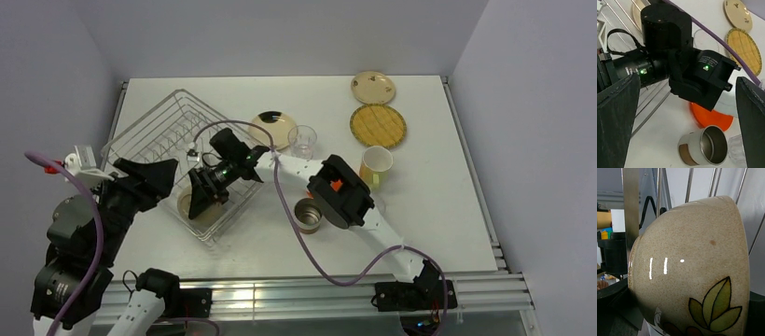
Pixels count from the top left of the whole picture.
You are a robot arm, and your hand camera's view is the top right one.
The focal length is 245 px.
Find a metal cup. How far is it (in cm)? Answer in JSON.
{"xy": [701, 147], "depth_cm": 46.8}
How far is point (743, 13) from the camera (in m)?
0.951
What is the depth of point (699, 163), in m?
0.489
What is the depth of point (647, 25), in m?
0.333
